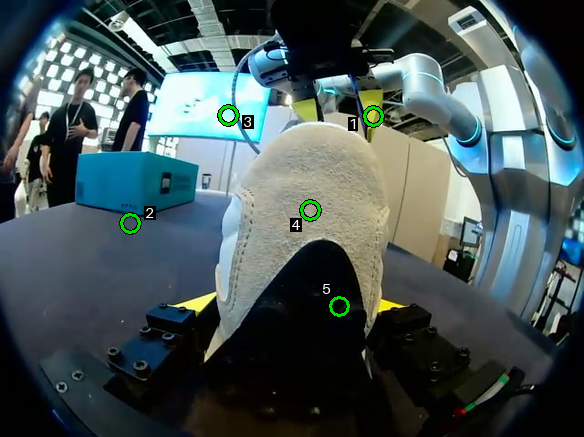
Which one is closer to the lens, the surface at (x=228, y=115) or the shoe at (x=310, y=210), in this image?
shoe at (x=310, y=210)

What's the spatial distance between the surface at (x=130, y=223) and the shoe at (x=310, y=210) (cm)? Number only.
36.1

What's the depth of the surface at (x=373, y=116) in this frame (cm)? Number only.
11.9

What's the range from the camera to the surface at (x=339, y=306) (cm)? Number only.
6.2

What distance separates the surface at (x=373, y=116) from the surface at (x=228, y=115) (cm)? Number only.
156.2

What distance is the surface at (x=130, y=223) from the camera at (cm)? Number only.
26.8

